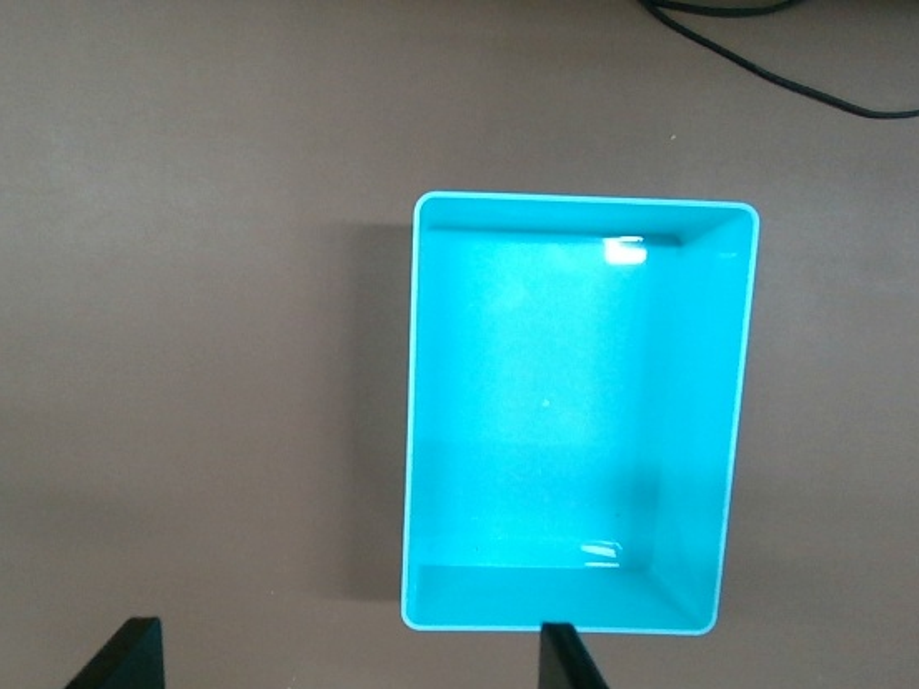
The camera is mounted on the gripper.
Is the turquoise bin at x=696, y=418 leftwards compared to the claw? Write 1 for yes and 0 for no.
0
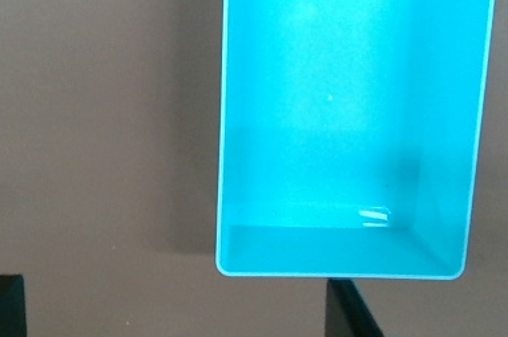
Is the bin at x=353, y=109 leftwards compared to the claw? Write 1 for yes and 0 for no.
0
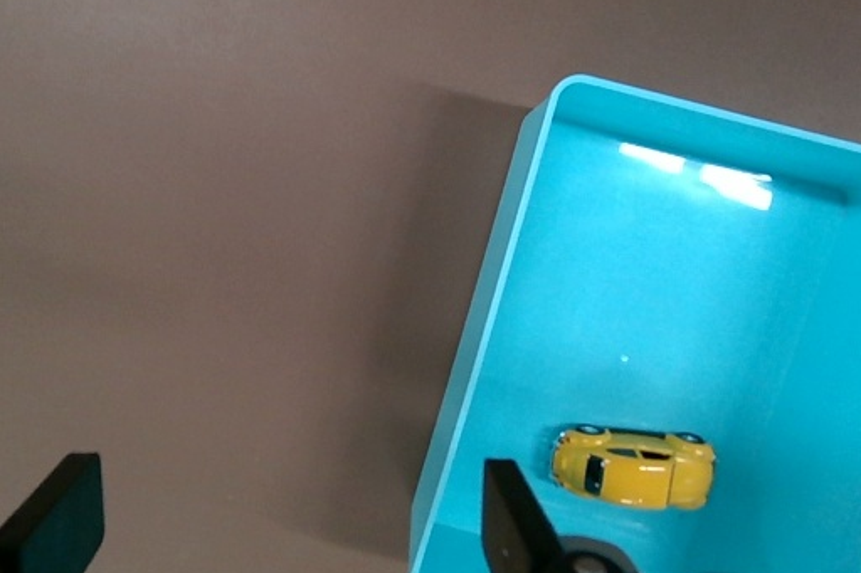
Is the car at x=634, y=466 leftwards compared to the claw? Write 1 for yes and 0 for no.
0
